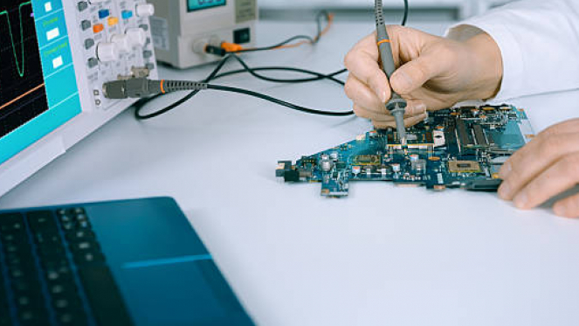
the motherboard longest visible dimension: 24.0 centimeters
